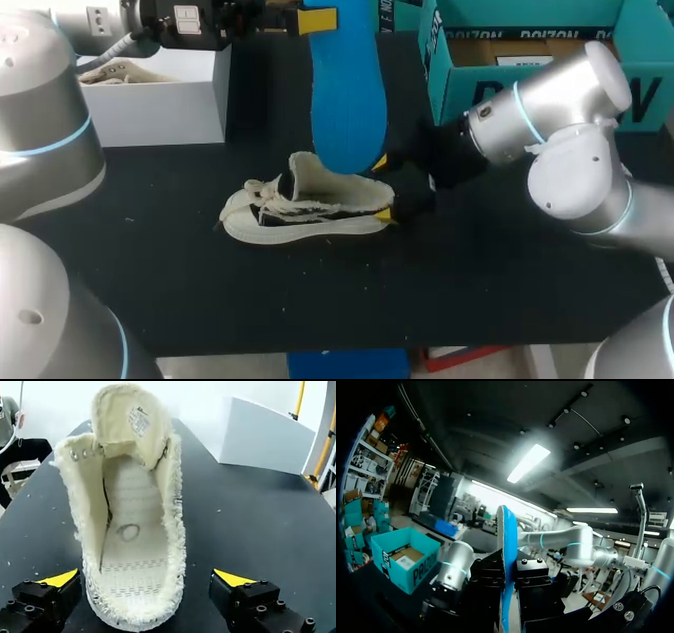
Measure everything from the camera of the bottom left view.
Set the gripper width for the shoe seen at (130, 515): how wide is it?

0.078 m

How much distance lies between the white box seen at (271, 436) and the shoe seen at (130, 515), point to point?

0.343 m

